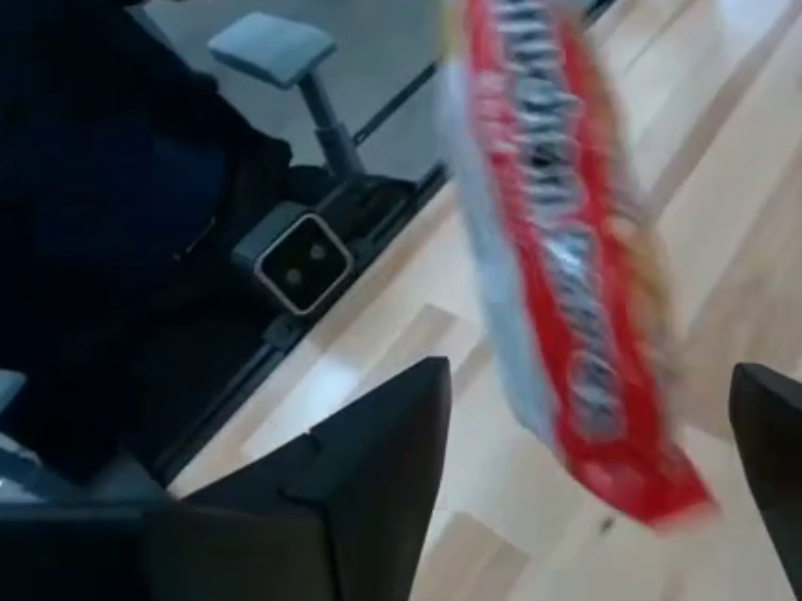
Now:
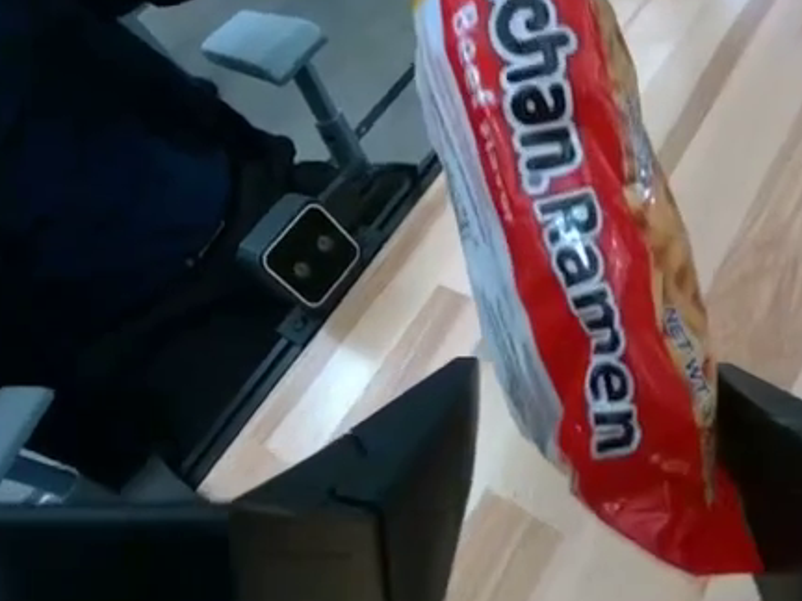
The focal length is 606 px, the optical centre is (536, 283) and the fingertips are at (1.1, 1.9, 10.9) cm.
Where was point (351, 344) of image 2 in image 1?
[336, 353]
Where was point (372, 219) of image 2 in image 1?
[367, 232]
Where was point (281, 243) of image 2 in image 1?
[275, 250]
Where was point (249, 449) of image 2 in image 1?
[224, 450]
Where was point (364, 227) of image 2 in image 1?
[359, 239]
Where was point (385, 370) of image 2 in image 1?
[369, 381]
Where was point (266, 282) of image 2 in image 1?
[257, 287]
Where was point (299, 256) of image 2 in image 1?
[292, 264]
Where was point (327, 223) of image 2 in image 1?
[322, 234]
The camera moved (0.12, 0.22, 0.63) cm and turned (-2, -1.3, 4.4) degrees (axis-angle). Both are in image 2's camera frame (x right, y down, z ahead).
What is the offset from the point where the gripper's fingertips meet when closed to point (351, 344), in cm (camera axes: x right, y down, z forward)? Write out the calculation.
Same point in image 1: (336, 353)
Lens distortion: small
With the camera's turn undone = (336, 353) rotated by (2, 1.3, -4.4) degrees = (357, 346)
Parallax in x = 357 - 351 = 6 px, too small to triangulate
Depth ≈ 31.4 cm
Right of the camera = (x - centre x) × depth / focal length = (351 - 536) × 31.4 / 606 = -9.6 cm
Down from the camera = (y - centre y) × depth / focal length = (344 - 283) × 31.4 / 606 = 3.2 cm
From the fingertips = (right, down, depth) - fingertips = (-9.6, 3.2, 31.4) - (1.1, 1.9, 10.9) = (-10.7, 1.3, 20.5) cm
Would the fingertips close on that exact spot? no
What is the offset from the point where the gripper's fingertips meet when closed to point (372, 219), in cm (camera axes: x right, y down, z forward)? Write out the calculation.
Same point in image 1: (367, 232)
Lens distortion: small
With the camera's turn undone = (367, 232) rotated by (2, 1.3, -4.4) degrees = (377, 224)
Parallax in x = 377 - 372 = 5 px, too small to triangulate
Depth ≈ 34.8 cm
Right of the camera = (x - centre x) × depth / focal length = (372 - 536) × 34.8 / 606 = -9.4 cm
Down from the camera = (y - centre y) × depth / focal length = (219 - 283) × 34.8 / 606 = -3.7 cm
From the fingertips = (right, down, depth) - fingertips = (-9.4, -3.7, 34.8) - (1.1, 1.9, 10.9) = (-10.5, -5.6, 23.9) cm
Would the fingertips close on that exact spot? no
